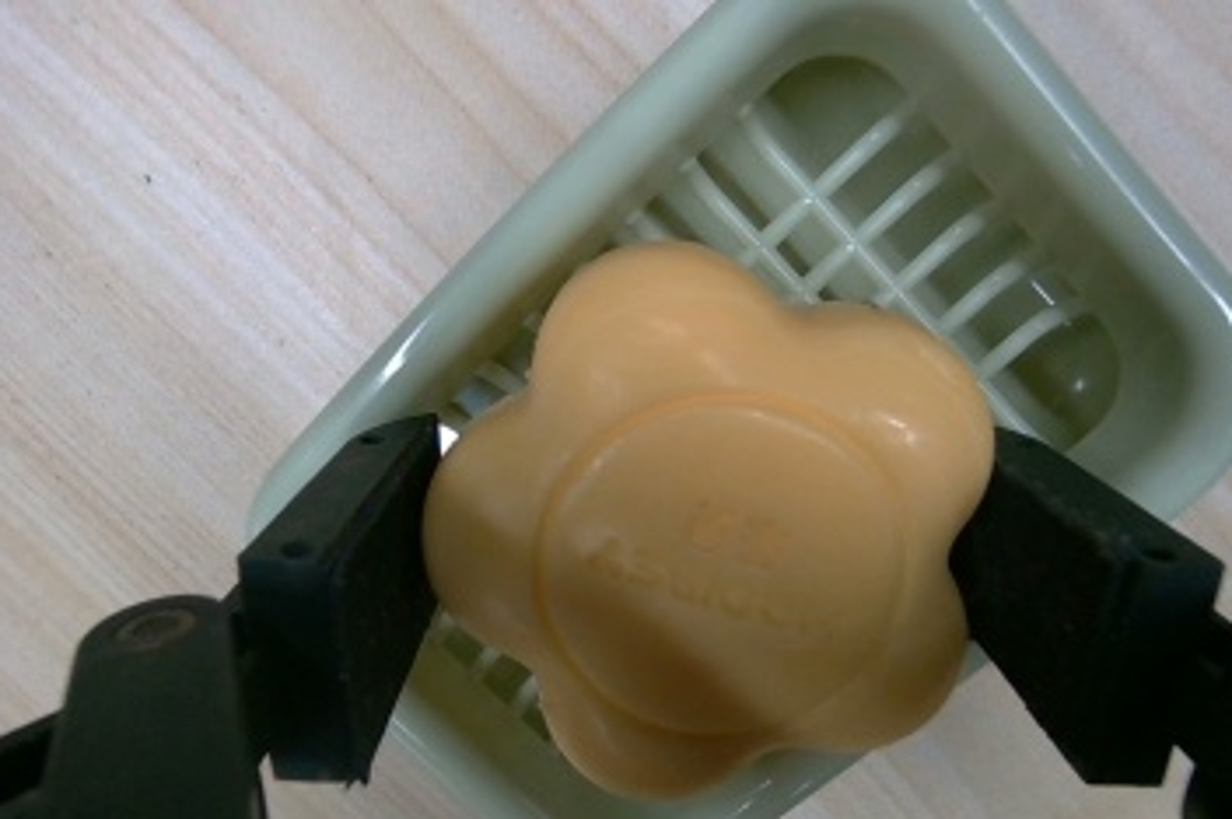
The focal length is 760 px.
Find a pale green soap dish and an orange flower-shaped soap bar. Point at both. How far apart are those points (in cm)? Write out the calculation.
Pale green soap dish: pixel (852, 138), depth ≈ 10.6 cm
Orange flower-shaped soap bar: pixel (701, 505), depth ≈ 7.3 cm
Offset in the image plane ≈ 5.3 cm
Depth offset = 10.6 - 7.3 = 3.3 cm
Total distance = sqrt(offset in the image plane^2 + depth offset^2) = sqrt(5.3^2 + 3.3^2) = 6.2 cm
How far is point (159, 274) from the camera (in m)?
0.129
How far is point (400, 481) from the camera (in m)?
0.081
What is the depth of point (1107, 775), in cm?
7.0
